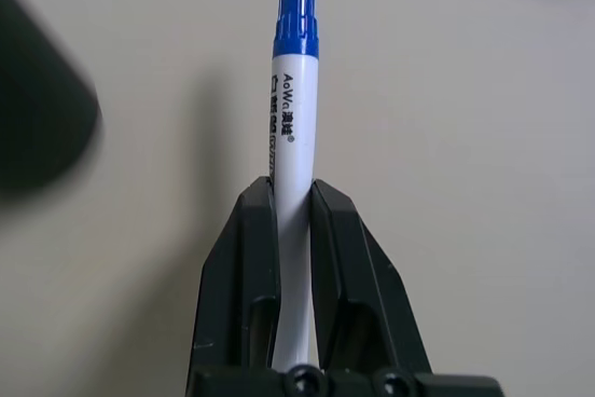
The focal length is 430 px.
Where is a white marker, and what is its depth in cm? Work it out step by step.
Location: (296, 44)
Edge pixels: (270, 159), (313, 160)
Size in the image = √((313 − 270)² + (160 − 159)²) = 43 px
True size ≈ 1.2 cm
Depth = focal length × true size ÷ size in the image = 430 × 1.2 ÷ 43 = 12.0 cm
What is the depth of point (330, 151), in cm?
16.9
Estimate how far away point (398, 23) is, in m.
0.177
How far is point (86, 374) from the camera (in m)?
0.157
